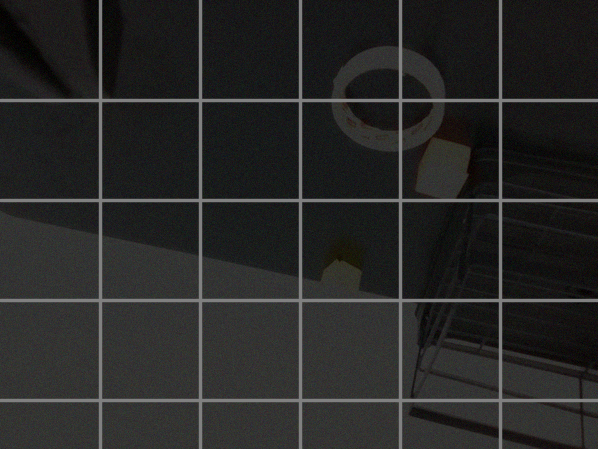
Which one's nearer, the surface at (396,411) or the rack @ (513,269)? the rack @ (513,269)
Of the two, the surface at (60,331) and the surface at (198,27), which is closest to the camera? the surface at (198,27)
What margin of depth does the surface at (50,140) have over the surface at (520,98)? 20.7 cm
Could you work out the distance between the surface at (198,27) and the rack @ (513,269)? 32.9 cm
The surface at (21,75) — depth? 10.2 cm
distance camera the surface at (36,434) 63.0 cm
